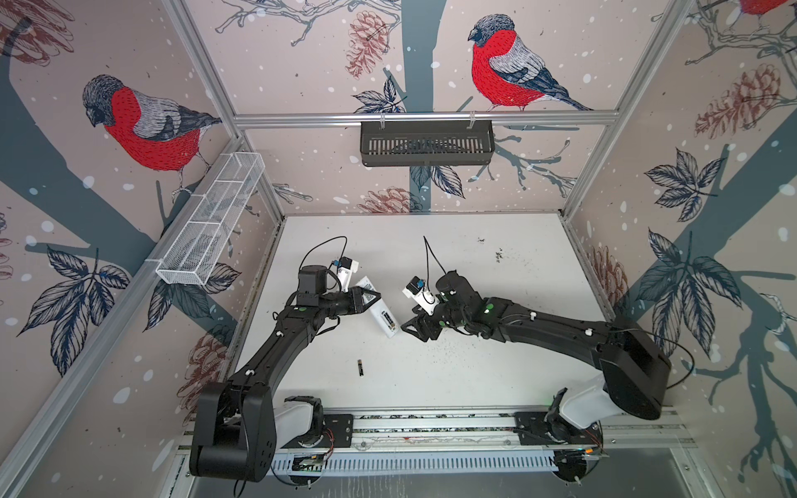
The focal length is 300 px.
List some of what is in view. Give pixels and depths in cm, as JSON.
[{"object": "aluminium front rail", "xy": [414, 430], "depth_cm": 76.1}, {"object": "white wire mesh basket", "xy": [192, 259], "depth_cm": 72.0}, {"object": "slotted cable duct", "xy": [333, 463], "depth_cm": 71.1}]
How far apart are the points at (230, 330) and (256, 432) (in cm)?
65.8
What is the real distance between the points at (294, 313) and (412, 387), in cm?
40.7
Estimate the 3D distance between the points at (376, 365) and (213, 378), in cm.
47.1
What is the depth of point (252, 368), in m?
0.47
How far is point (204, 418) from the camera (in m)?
0.41
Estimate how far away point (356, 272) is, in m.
0.80
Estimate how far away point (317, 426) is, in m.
0.67
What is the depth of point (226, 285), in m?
0.95
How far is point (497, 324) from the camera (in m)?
0.58
